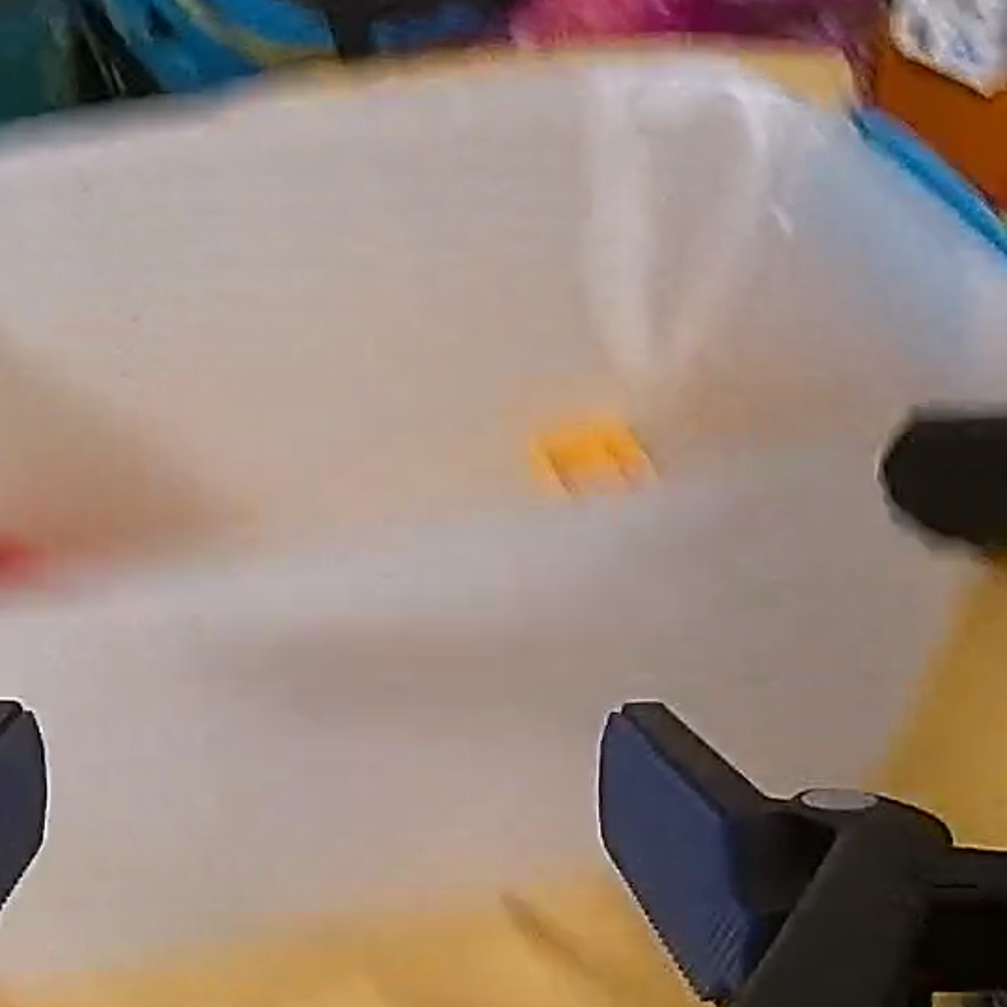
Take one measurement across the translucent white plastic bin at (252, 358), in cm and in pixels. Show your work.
Physical size ≈ 21.0 cm
Edge pixels: (317, 80), (476, 889)
Size in pixels = √((476 − 317)² + (889 − 80)²) = 824 px
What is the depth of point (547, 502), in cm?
23.1
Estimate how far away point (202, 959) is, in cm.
30.8
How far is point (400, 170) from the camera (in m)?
0.375
